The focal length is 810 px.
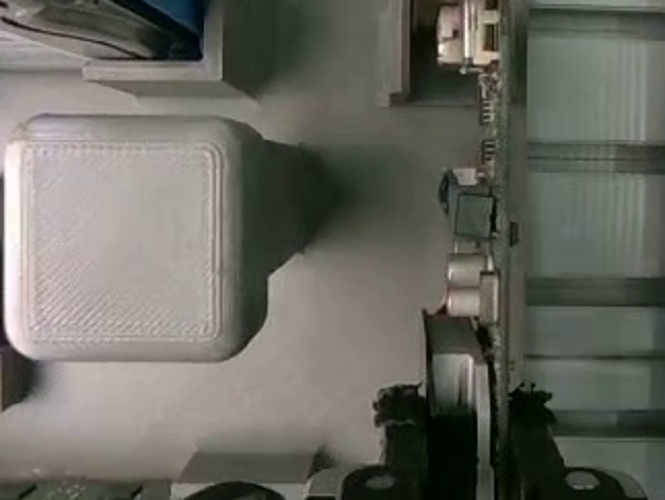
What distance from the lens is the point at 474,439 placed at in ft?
0.460

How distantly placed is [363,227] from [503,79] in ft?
0.331

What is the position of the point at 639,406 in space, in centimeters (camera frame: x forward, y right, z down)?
(23.9, 9.3, 4.7)

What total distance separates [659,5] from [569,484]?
0.550 ft

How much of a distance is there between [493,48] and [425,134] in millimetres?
92

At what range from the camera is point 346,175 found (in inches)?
9.33

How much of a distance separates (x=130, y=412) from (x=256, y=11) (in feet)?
0.401

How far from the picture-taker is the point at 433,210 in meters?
0.235

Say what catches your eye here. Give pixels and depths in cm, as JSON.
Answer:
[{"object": "gpu", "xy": [474, 196], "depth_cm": 15.0}]

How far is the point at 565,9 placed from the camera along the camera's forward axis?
228 millimetres

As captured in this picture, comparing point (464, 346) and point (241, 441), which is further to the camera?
point (241, 441)

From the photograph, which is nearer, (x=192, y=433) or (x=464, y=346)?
(x=464, y=346)

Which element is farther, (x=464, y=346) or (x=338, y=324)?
(x=338, y=324)

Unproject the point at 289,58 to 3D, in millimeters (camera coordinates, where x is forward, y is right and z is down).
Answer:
(235, -12, -56)

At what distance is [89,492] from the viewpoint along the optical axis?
24.2 centimetres

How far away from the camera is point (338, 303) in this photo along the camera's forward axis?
0.241 metres

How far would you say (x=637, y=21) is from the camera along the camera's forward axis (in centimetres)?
22.6

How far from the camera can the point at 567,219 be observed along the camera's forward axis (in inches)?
9.28
